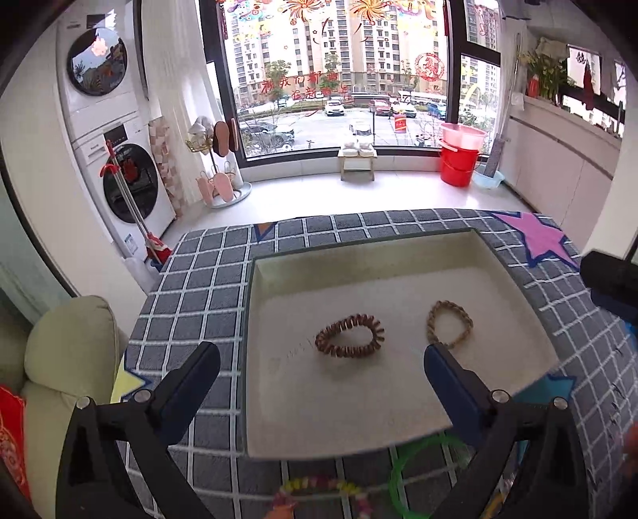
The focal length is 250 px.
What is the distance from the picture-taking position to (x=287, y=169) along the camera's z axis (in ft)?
5.947

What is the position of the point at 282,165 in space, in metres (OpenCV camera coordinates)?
(-0.311, -0.845, 1.789)

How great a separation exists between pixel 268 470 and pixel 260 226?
0.326 meters

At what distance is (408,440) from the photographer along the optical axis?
12.8 cm

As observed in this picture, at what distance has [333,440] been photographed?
0.519ft

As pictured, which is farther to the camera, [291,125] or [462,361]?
[291,125]

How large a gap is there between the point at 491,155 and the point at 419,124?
2.120ft

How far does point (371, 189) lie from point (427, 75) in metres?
1.077

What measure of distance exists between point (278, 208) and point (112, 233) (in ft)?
3.378

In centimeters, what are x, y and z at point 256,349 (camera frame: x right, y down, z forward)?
(-6.1, 7.1, 21.6)

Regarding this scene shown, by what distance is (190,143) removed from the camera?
1333 mm

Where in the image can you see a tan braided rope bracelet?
(449, 323)

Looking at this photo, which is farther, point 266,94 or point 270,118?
point 270,118

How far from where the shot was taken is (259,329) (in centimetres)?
23.8

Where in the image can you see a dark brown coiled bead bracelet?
(350, 335)

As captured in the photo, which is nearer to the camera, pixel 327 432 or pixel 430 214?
pixel 327 432

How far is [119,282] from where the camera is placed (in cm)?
74.0

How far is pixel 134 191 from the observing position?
1.088 m

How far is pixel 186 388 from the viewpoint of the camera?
7.1cm

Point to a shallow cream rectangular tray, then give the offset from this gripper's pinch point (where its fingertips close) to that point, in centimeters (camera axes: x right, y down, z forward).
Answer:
(255, 359), offset (-5.9, 4.3, 7.5)
